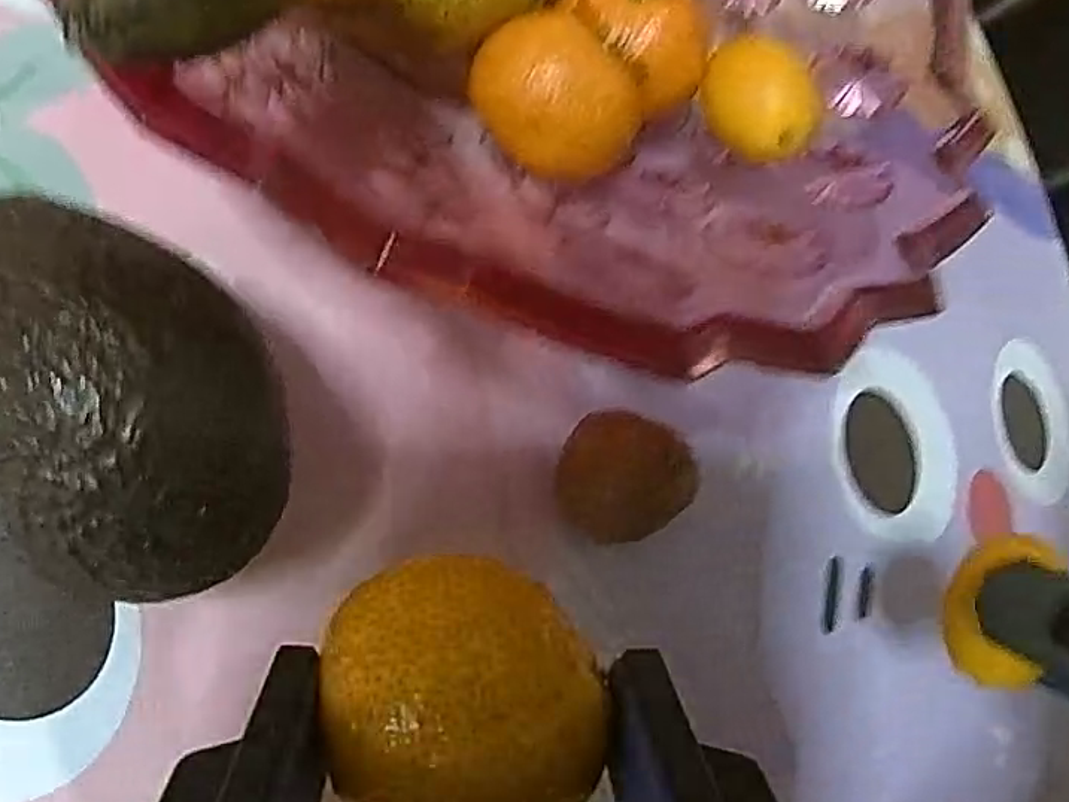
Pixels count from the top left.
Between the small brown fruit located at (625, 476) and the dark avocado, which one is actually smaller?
the small brown fruit
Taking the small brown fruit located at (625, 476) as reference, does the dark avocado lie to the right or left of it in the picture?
left
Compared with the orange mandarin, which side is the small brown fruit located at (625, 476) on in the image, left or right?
right
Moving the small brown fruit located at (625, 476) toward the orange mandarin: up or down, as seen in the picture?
down
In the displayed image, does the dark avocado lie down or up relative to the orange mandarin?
up
